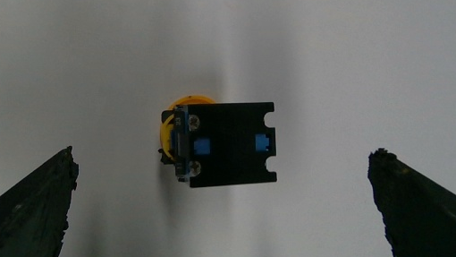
**Let me know the depth of the yellow button. Measure in cm.**
12.3 centimeters

**How broad is the yellow button in cm?**
2.8 centimeters

